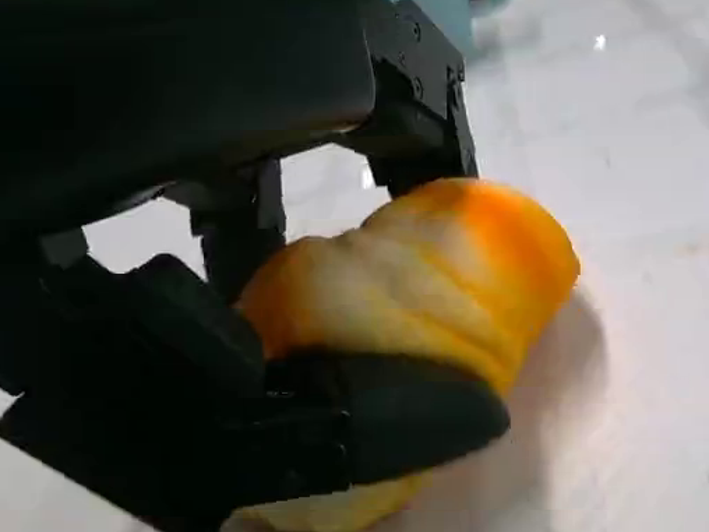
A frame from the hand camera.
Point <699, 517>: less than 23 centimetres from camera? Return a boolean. True
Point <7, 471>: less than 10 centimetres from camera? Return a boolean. False
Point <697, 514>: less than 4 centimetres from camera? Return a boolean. False
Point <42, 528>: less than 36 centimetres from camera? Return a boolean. True
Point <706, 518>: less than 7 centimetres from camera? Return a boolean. False
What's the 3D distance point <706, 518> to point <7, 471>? 8.4 inches.
